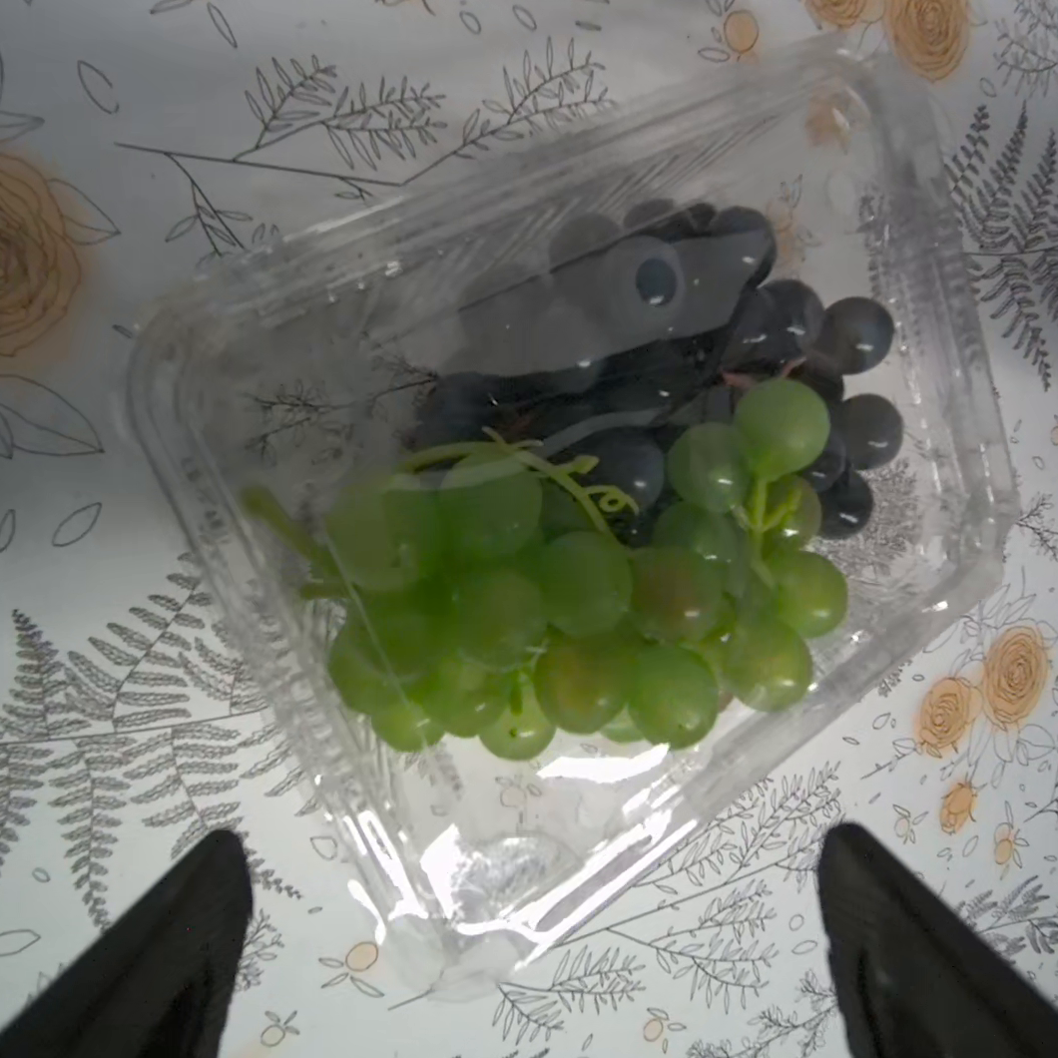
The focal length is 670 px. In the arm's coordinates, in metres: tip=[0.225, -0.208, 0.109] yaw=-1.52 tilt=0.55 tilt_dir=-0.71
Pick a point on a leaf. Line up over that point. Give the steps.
Leaf: at (45, 426)
Spot straight below the gripper: (387, 646)
Offset right in the picture ≈ -0.075 m
Offset up in the picture ≈ 0.056 m
Picture right, in the arm's axes = (cos(yaw), sin(yaw)) = (cos(-1.52), sin(-1.52)) = (0.051, -0.999)
Picture up, in the arm's axes = (-sin(yaw), cos(yaw)) = (0.999, 0.051)
Move = offset right · picture right + offset up · picture up = -0.075 · (0.051, -0.999) + 0.056 · (0.999, 0.051) = (0.052, 0.078) m
Target = tip + move = (0.225, -0.208) + (0.052, 0.078) = (0.277, -0.130) m
Length of the move = √(0.052² + 0.078²) = 0.094 m
Already lined up (within 0.02 m)? 0.094 ≥ 0.02, so no
